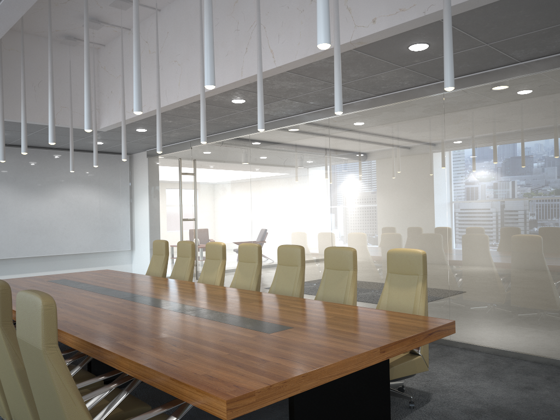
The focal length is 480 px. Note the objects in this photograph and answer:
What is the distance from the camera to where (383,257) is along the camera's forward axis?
23.4ft

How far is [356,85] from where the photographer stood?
6.51 m

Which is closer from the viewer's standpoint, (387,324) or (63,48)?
(387,324)

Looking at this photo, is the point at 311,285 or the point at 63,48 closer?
the point at 311,285

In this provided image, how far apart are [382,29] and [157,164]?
835 centimetres

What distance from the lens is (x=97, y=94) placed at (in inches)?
359

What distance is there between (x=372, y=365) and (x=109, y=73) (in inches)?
301

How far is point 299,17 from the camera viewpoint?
5.34 meters

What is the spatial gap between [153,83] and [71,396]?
6.10 m

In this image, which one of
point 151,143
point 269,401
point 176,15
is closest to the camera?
point 269,401

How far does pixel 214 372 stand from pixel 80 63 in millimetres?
7881

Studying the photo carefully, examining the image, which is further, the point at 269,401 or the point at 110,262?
the point at 110,262

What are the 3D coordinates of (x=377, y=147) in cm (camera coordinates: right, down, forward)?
(145, -93, 720)

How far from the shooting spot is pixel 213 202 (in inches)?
402

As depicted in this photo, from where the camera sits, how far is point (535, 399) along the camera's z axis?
4528mm

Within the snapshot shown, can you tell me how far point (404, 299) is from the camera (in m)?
4.85

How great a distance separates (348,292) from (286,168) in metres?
3.75

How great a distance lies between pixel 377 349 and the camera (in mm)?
3160

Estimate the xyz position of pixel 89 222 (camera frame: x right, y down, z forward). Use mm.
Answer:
(-4702, 304, 11965)

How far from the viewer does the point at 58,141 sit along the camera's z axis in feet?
34.8

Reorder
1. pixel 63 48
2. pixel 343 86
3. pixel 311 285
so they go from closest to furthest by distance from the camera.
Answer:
1. pixel 343 86
2. pixel 311 285
3. pixel 63 48

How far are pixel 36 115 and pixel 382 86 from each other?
5.88 m

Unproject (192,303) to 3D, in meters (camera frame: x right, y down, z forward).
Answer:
(-0.90, 0.96, 4.98)
